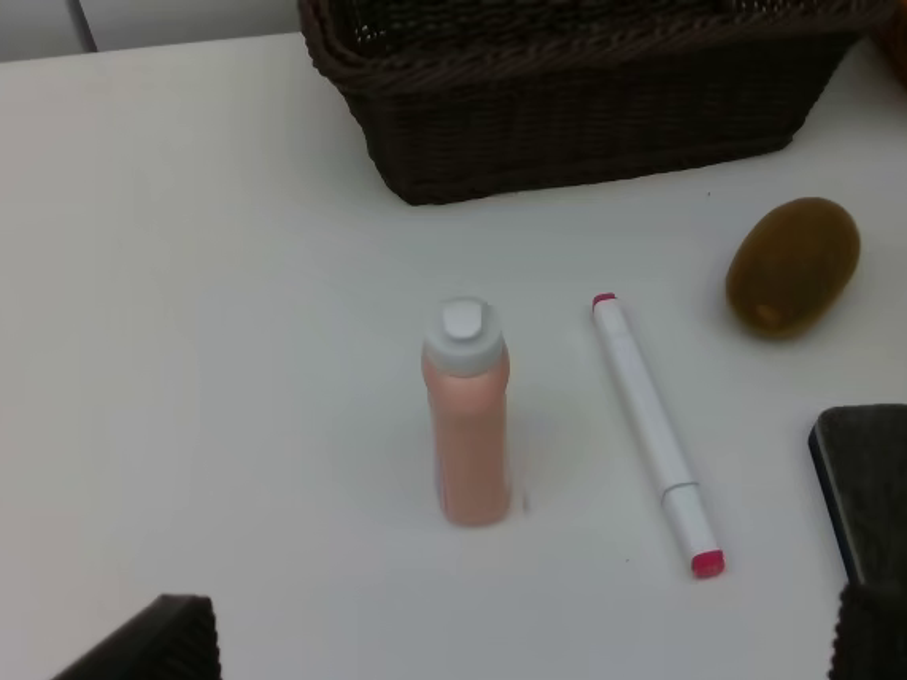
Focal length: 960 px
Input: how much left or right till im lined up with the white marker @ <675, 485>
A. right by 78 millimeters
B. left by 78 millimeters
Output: A
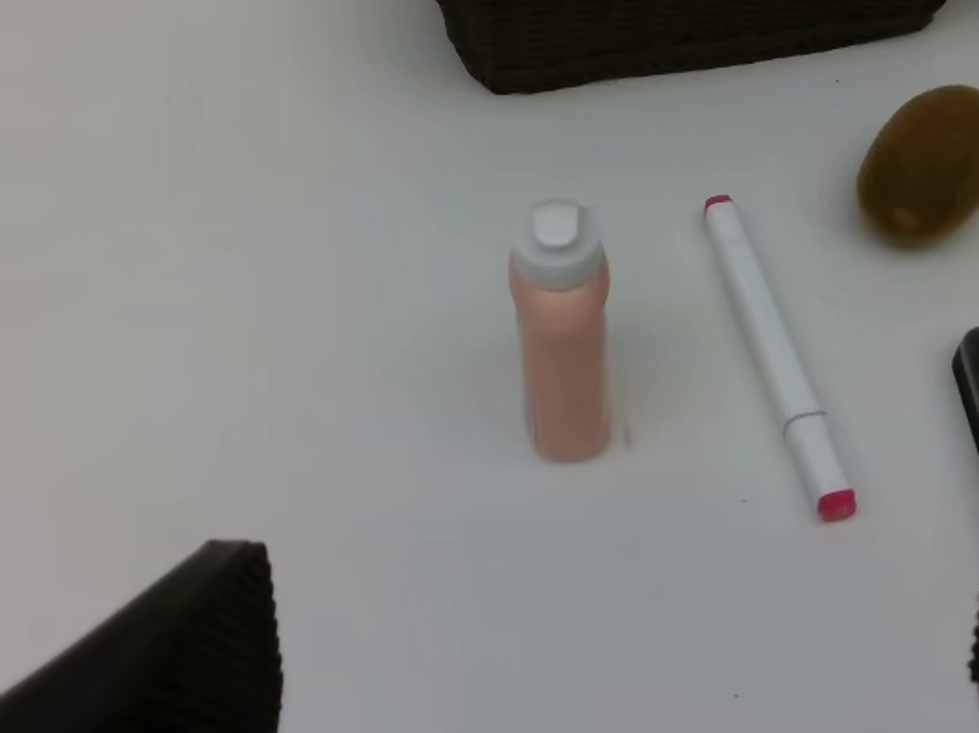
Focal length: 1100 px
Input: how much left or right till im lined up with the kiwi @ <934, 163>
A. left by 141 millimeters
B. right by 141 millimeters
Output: B
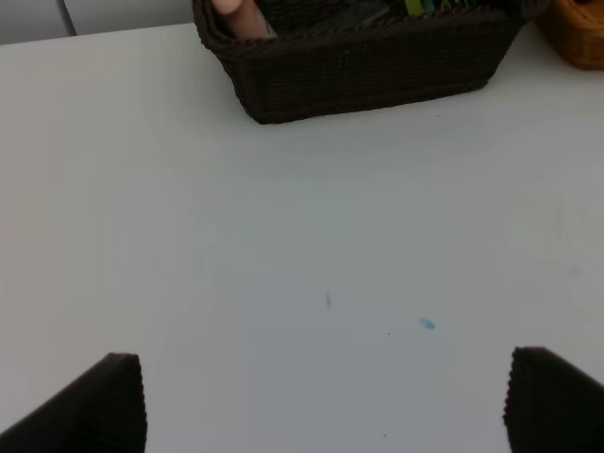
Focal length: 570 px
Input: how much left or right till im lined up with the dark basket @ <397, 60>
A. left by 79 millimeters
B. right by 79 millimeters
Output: B
